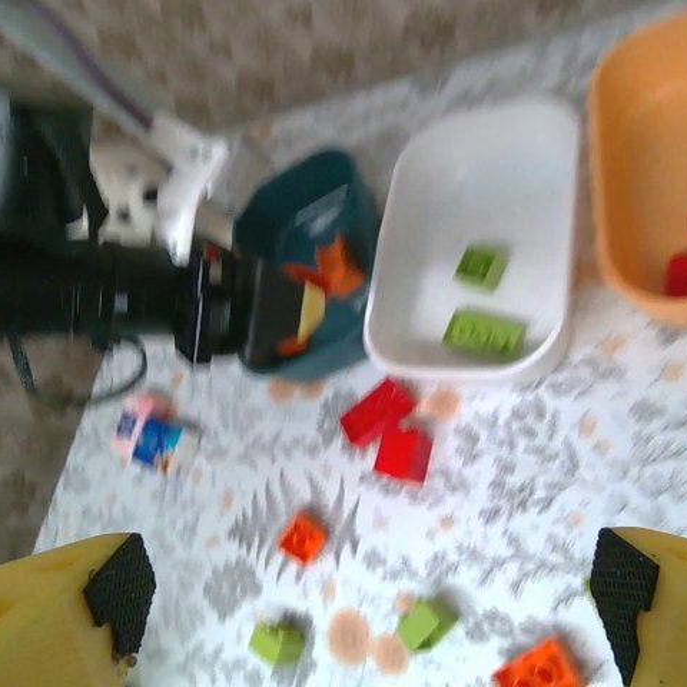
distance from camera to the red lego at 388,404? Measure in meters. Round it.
0.48 m
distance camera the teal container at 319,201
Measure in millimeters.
644 mm
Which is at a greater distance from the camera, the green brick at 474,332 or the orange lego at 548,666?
the green brick
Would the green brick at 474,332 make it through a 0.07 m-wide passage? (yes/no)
yes
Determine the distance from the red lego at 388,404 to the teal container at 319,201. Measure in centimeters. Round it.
28 cm
